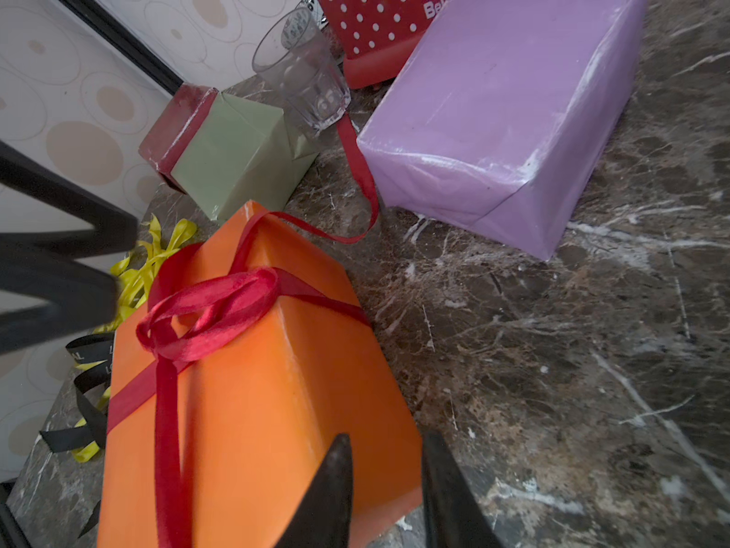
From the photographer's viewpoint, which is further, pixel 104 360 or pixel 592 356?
pixel 104 360

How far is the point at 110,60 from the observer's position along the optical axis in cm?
62.5

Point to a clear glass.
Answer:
[304,72]

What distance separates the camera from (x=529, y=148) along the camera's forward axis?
0.145m

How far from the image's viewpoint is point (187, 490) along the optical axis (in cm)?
13.8

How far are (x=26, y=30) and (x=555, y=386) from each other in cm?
87.1

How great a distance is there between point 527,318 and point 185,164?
0.437 meters

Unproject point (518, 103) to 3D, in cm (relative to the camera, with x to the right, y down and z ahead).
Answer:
(8.3, -8.5, 15.9)

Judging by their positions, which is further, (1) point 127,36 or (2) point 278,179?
(1) point 127,36

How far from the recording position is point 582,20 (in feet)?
0.513

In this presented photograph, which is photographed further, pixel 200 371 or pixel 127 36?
pixel 127 36

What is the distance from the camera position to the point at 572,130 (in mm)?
146

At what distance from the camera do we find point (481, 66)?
184 mm

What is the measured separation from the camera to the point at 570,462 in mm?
155

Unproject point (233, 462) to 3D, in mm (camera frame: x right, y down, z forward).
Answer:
(-53, 72, 131)

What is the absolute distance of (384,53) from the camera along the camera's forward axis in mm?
315

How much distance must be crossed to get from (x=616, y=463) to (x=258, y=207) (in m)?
0.242

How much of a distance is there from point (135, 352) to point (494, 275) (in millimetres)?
242
